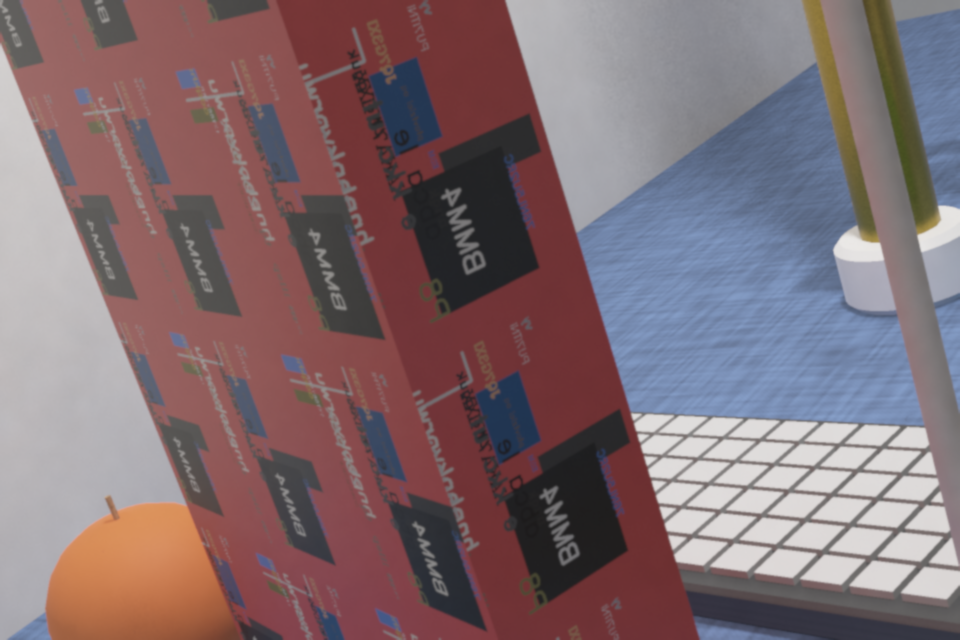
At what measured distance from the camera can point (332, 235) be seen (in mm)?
335

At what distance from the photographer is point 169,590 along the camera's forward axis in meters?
0.567

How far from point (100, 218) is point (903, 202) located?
0.778 feet

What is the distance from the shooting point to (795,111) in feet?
4.153

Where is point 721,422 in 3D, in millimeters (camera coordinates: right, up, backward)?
(105, -44, -650)

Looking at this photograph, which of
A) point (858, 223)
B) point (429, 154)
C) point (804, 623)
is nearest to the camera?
point (429, 154)

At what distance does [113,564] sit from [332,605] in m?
0.165

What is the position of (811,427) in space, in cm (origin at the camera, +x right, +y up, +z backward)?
(13.6, -4.4, -61.6)

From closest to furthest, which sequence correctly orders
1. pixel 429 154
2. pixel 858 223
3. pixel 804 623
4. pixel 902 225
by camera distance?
pixel 429 154, pixel 902 225, pixel 804 623, pixel 858 223

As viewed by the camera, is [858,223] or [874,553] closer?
[874,553]

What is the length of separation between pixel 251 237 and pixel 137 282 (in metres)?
0.097

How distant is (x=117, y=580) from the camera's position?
56.7 centimetres

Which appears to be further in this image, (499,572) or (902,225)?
(902,225)

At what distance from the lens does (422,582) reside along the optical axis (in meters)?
0.376

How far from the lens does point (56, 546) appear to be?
74.0 centimetres

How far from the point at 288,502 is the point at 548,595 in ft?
0.329

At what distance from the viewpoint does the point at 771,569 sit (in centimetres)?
51.7

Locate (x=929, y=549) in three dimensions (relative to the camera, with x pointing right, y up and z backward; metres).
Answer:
(0.149, -0.076, -0.497)

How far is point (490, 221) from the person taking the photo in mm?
344

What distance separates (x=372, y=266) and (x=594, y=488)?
8.3cm

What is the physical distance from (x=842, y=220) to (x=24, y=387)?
19.68 inches

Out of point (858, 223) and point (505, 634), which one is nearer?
point (505, 634)

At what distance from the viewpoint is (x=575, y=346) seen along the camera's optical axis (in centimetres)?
36.0
